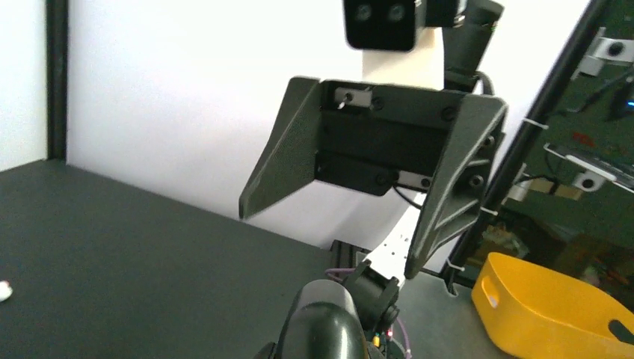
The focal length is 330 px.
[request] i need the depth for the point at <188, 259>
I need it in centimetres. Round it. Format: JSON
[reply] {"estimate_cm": 60}
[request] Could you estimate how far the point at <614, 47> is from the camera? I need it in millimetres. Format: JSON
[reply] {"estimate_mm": 578}
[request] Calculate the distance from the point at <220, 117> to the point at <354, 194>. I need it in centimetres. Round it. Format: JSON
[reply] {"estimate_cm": 35}
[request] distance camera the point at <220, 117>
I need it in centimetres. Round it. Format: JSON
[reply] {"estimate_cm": 72}
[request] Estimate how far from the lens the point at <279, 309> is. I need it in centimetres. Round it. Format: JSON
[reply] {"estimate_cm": 56}
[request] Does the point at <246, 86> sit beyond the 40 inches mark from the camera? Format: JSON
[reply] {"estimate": false}
